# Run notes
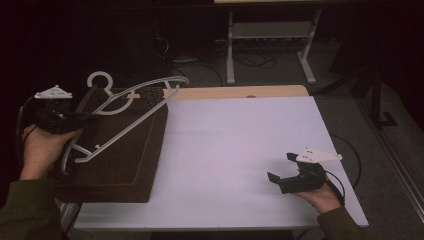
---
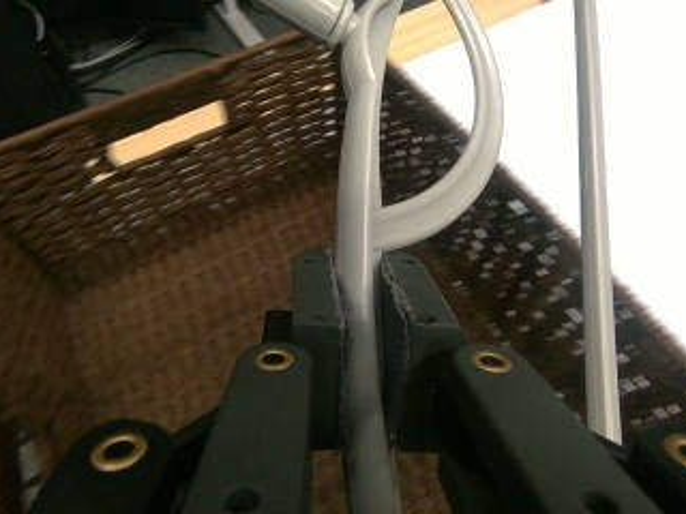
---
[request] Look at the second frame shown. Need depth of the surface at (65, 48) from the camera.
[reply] Roughly 1539mm from the viewpoint.
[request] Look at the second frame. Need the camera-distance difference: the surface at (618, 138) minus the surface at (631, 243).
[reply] Around 55mm, I think.
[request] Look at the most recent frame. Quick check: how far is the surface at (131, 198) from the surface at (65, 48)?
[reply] Around 1603mm, point to point.
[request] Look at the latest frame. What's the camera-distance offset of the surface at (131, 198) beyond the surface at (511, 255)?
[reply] It's 63mm farther away.
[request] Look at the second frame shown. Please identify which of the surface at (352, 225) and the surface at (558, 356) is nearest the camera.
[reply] The surface at (352, 225), I think.
